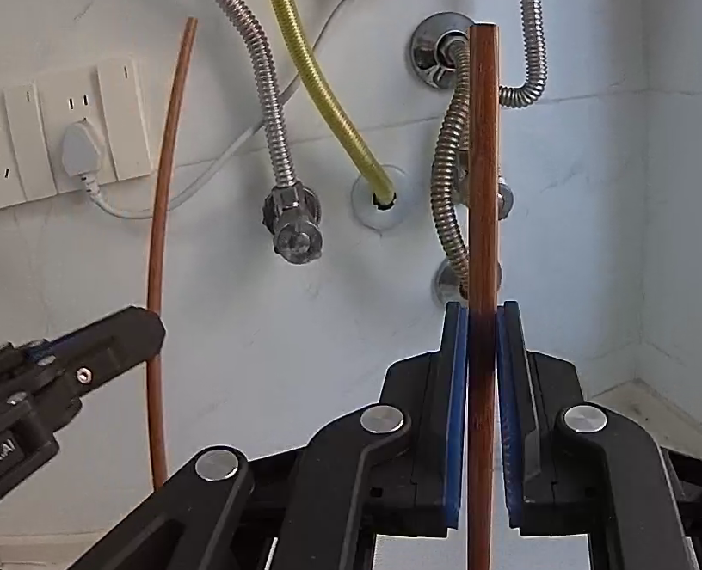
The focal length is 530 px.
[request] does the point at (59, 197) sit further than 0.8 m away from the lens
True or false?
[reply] False
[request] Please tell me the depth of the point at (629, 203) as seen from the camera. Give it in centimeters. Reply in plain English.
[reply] The point at (629, 203) lies at roughly 49.0 cm from the camera.
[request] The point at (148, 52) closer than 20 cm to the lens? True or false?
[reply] False
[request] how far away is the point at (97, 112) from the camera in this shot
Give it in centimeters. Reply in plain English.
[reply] The depth of the point at (97, 112) is 35.7 cm.
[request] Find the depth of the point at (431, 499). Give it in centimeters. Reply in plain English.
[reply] Measured from the camera, the point at (431, 499) is 7.3 cm away.
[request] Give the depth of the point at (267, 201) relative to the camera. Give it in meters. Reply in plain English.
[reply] The camera is separated from the point at (267, 201) by 0.413 m.
